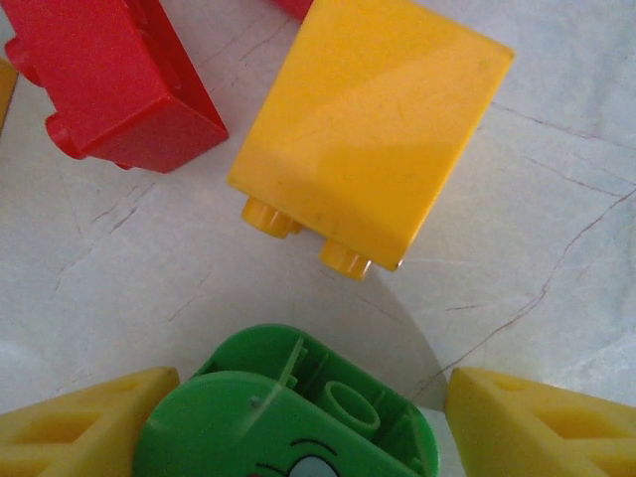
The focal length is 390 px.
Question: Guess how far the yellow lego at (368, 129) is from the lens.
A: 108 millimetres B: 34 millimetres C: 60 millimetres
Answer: C

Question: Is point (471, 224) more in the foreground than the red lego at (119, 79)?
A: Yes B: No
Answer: B

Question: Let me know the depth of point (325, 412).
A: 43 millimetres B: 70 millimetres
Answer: B

